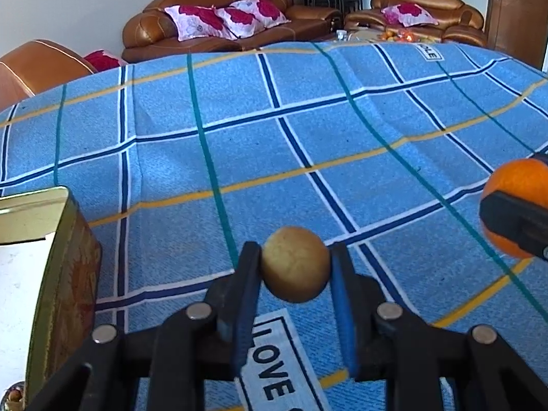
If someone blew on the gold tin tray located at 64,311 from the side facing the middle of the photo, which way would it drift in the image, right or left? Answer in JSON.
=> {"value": "left"}
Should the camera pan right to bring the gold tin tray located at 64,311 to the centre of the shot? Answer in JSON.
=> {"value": "no"}
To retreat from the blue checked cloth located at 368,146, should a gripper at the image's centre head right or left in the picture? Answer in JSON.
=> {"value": "left"}
